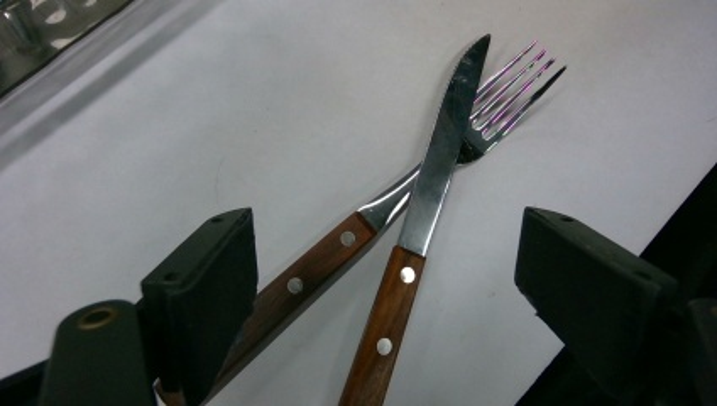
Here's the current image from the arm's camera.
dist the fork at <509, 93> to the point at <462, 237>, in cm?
Around 7.2 cm, point to point.
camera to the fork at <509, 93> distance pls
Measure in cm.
Around 17.0 cm.
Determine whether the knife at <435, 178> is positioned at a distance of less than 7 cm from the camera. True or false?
false
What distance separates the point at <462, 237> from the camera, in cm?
About 15.6 cm.
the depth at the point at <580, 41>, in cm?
Estimated at 17.8 cm.
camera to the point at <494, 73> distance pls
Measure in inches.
About 6.7 in from the camera.
